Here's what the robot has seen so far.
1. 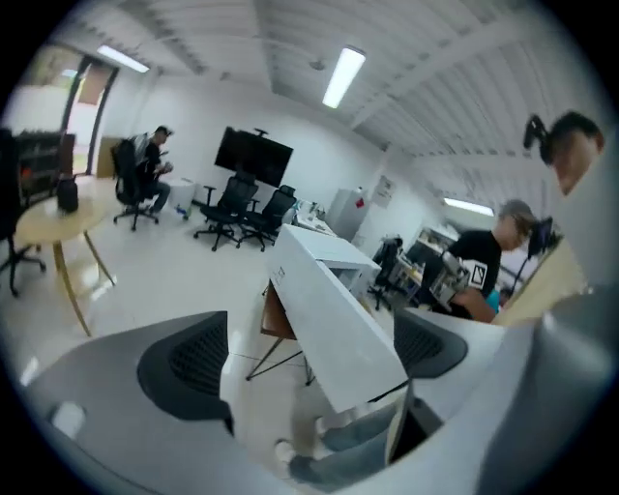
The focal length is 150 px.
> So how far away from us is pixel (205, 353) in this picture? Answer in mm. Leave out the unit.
47
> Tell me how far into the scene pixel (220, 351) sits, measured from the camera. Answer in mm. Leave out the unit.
57
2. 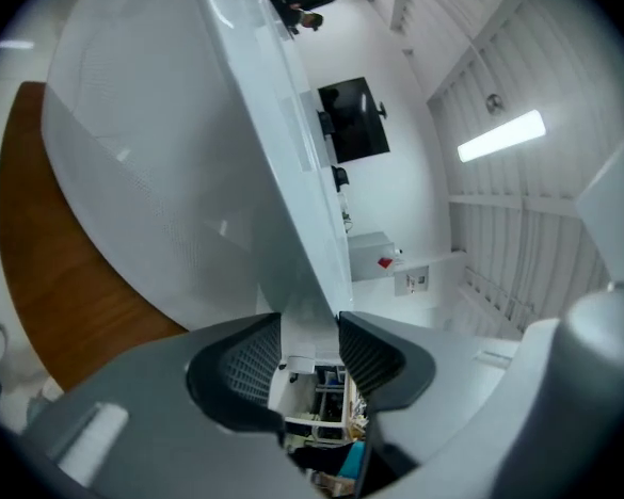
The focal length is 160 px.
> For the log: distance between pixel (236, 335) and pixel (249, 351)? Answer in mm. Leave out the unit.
10
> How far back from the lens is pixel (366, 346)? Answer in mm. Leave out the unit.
75
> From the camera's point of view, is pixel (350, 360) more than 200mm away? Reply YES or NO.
NO
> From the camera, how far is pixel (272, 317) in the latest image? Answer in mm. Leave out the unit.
95
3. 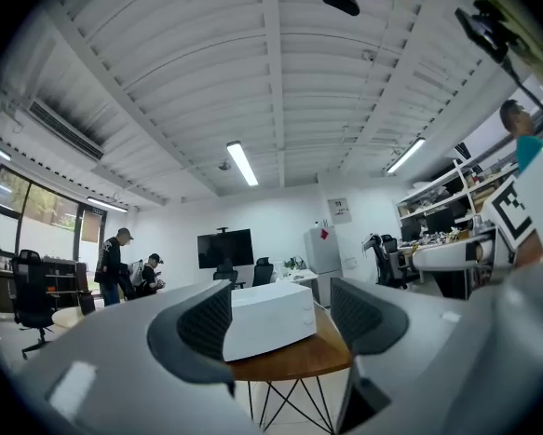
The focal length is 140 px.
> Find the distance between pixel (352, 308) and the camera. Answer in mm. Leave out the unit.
61
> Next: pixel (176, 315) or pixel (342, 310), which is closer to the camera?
pixel (176, 315)
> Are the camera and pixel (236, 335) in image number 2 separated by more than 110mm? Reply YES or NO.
NO
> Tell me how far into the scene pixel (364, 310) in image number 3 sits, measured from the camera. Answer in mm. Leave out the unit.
51
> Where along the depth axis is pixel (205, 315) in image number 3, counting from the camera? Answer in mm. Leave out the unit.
59
